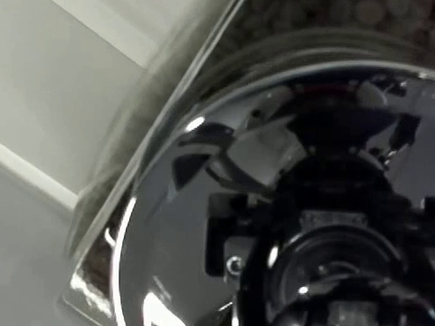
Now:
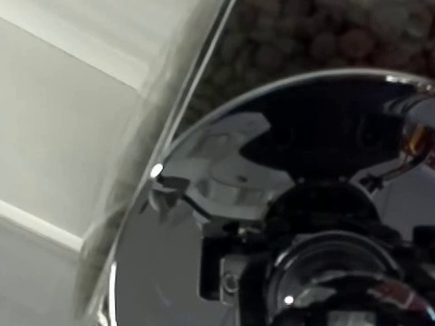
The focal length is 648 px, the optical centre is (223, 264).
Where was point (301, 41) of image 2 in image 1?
[322, 3]
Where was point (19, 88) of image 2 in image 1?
[30, 44]
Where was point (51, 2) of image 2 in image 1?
out of view
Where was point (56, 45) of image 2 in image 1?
[69, 11]
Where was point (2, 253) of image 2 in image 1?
out of view
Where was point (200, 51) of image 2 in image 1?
out of view
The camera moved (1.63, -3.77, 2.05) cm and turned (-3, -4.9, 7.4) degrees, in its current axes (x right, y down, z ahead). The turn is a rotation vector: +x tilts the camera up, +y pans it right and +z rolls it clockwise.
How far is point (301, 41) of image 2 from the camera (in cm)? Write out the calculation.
Match in image 1: (322, 3)
Lens distortion: small
Corrected for the turn = (322, 3) rotated by (3, 4.9, -7.4) degrees = (344, -56)
Disparity in y = -56 − 41 = -97 px
Pixels from centre = -56 − 264 = -320 px
Depth = (focal length × move down − pixels from centre × move ahead) ÷ disparity = (648 × (-3.77) − (-320) × 2.05) ÷ (-97) = (-2442.96 − (-656)) ÷ (-97) = -1786.96 ÷ (-97) = 18.4 cm
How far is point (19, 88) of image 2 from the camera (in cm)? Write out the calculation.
Match in image 1: (30, 44)
Lens distortion: small
Corrected for the turn = (30, 44) rotated by (3, 4.9, -7.4) degrees = (57, 34)
Disparity in y = 34 − 88 = -54 px
Pixels from centre = 34 − 264 = -230 px
Depth = (focal length × move down − pixels from centre × move ahead) ÷ disparity = (648 × (-3.77) − (-230) × 2.05) ÷ (-54) = (-2442.96 − (-471.5)) ÷ (-54) = -1971.46 ÷ (-54) = 36.5 cm
